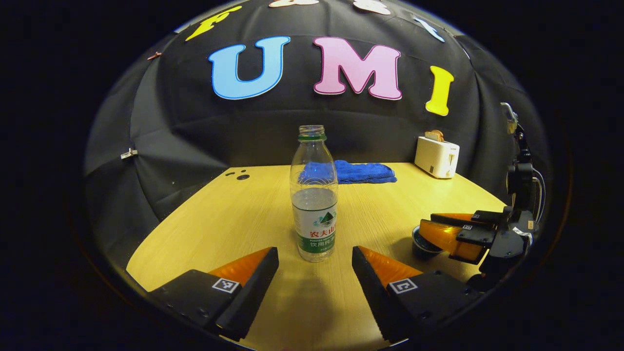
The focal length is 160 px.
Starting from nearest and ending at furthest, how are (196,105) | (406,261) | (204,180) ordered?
1. (406,261)
2. (196,105)
3. (204,180)

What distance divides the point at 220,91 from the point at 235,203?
0.482 m

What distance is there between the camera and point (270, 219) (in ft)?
1.107

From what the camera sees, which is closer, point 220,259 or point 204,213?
point 220,259

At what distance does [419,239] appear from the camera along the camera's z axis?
0.190 metres

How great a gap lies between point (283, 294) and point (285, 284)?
0.069 feet

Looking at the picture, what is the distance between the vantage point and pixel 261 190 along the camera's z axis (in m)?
0.472

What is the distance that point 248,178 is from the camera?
1.835 feet

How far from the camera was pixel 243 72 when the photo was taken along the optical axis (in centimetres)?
40.8

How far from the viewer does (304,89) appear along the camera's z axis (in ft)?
1.561

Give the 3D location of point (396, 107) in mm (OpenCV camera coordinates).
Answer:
(352, -333, 522)

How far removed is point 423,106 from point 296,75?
0.555 m

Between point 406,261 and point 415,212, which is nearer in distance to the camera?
point 406,261

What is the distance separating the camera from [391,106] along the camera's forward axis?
51.7cm

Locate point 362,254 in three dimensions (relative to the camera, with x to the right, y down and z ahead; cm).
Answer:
(4.9, 8.4, 13.0)

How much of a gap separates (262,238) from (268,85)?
21.38 inches

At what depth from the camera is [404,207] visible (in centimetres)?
35.1
